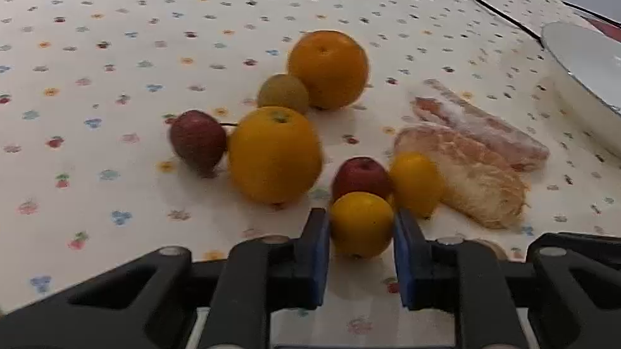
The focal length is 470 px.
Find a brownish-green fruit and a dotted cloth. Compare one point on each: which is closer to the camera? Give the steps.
Brownish-green fruit: pixel (282, 89), depth ≈ 21.5 cm
Dotted cloth: pixel (22, 170), depth ≈ 15.0 cm
Comparison: 15.0 < 21.5
Closer: dotted cloth
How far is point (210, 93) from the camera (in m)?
0.230
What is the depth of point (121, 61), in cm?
23.0
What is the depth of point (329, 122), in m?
0.240
